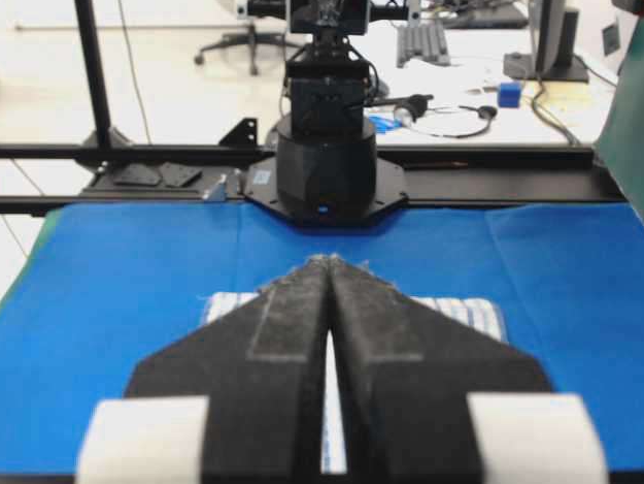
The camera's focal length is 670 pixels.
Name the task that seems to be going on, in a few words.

Handling a folded cloth

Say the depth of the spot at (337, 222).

0.768 m

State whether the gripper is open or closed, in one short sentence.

The gripper looks closed or nearly closed.

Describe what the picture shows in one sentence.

A dark gripper points over a striped, light-coloured cloth on a blue-covered table, with a black robot base on the far side and a desk with a keyboard and headset in the background.

